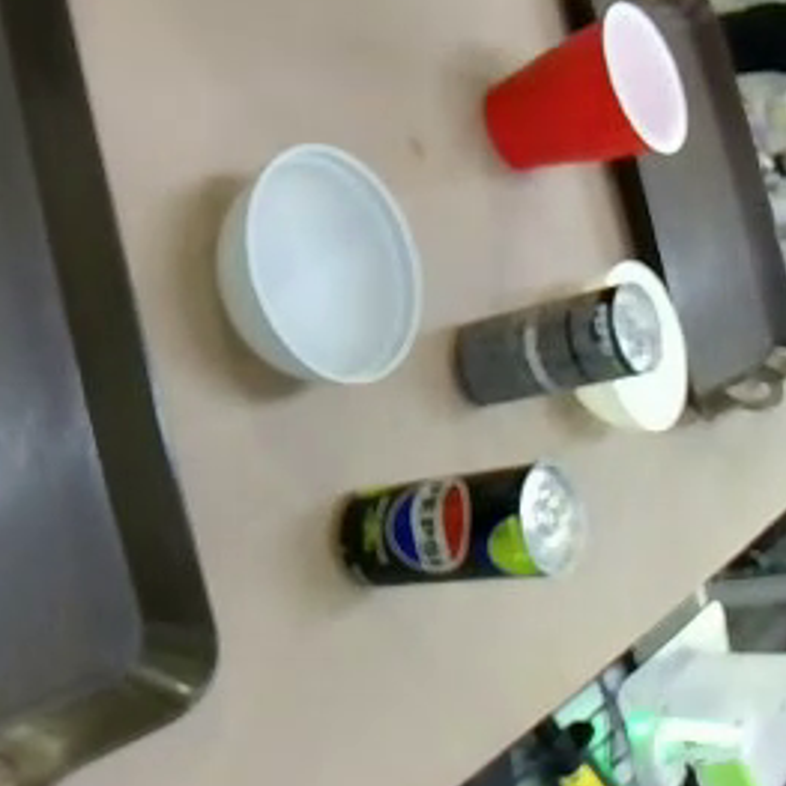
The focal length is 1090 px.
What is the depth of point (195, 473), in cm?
47.6
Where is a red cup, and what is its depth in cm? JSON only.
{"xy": [599, 100], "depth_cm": 62.5}
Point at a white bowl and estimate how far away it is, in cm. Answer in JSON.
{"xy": [321, 276], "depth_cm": 55.0}
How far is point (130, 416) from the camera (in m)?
0.432
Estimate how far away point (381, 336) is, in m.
0.532
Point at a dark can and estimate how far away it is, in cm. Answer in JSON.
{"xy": [485, 524], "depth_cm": 47.1}
